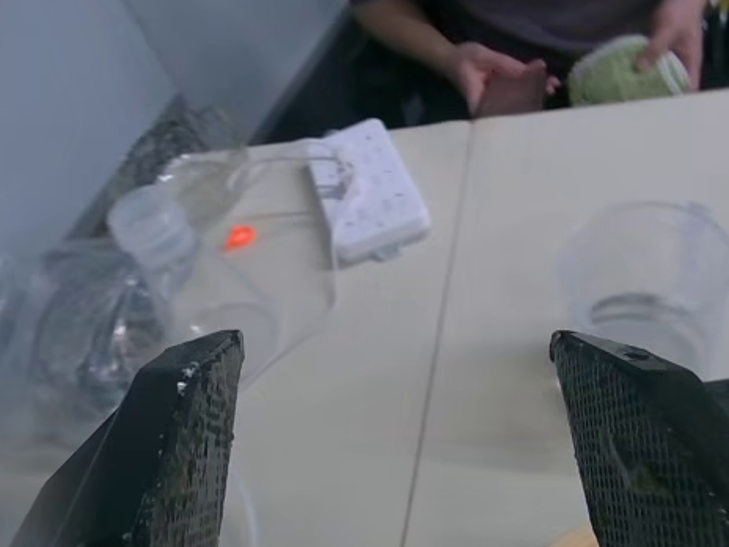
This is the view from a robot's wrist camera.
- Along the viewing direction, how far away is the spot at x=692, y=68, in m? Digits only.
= 0.79
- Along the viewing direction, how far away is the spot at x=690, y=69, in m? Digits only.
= 0.79
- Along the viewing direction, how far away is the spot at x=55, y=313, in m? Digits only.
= 0.58
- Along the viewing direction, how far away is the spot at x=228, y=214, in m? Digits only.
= 0.67
